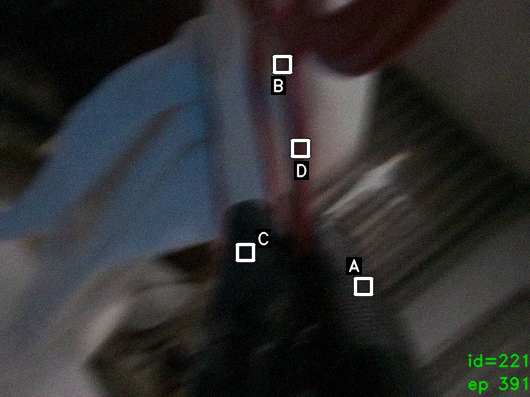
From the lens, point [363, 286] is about 7 cm away.
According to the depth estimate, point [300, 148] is 8 cm from the camera.
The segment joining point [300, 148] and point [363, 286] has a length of 3 cm.
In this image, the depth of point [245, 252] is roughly 7 cm.
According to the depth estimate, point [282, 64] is 8 cm from the camera.
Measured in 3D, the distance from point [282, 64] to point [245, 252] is 4 cm.
